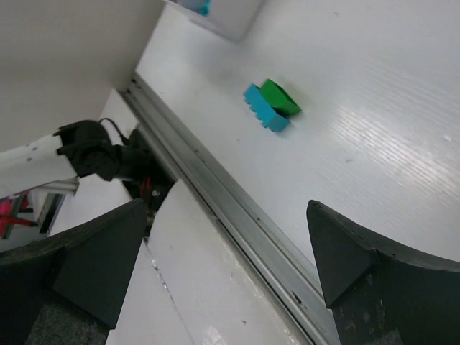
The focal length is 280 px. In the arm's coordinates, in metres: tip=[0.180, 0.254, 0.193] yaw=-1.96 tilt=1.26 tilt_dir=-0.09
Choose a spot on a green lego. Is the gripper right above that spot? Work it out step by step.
Green lego: pixel (280, 100)
Spot straight below the gripper: (353, 226)
Gap right in the picture ≈ -0.055 m
Gap up in the picture ≈ 0.142 m
Picture right, in the arm's axes = (cos(yaw), sin(yaw)) = (cos(-1.96), sin(-1.96)) = (-0.379, -0.925)
Picture up, in the arm's axes = (-sin(yaw), cos(yaw)) = (0.925, -0.379)
Move = gap right × picture right + gap up × picture up = -0.055 × (-0.379, -0.925) + 0.142 × (0.925, -0.379) = (0.152, -0.003) m
New position = tip + move = (0.180, 0.254) + (0.152, -0.003) = (0.332, 0.251) m
Length of the move = √(0.152² + (-0.003)²) = 0.152 m
Lined up (within 0.02 m)? 0.152 ≥ 0.02, so no
